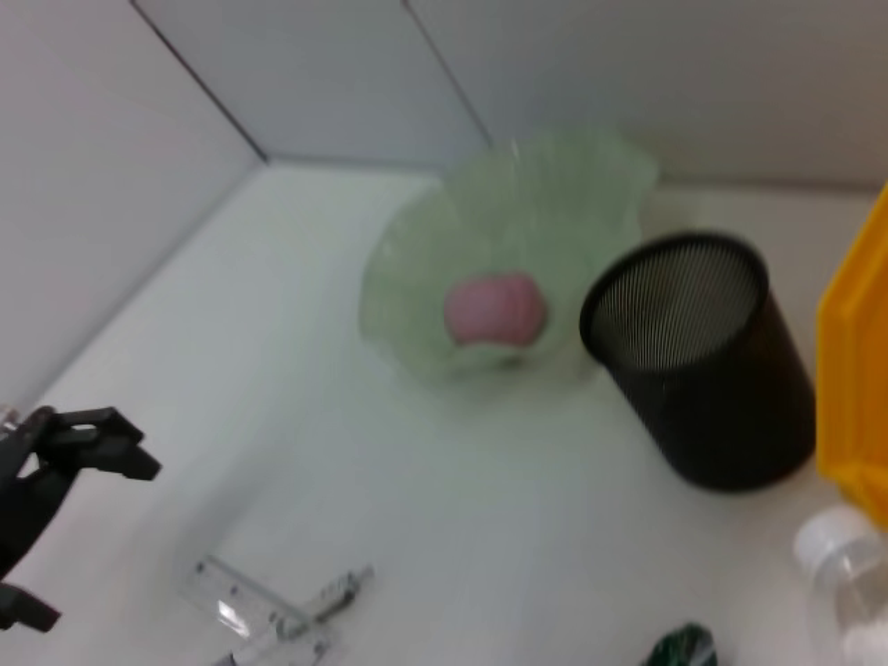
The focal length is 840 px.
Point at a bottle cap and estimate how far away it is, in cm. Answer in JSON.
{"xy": [840, 526], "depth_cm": 32.3}
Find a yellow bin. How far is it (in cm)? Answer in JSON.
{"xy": [852, 315], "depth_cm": 29.9}
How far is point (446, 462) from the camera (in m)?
0.510
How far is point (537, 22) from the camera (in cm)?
53.1
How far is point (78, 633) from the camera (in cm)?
58.1
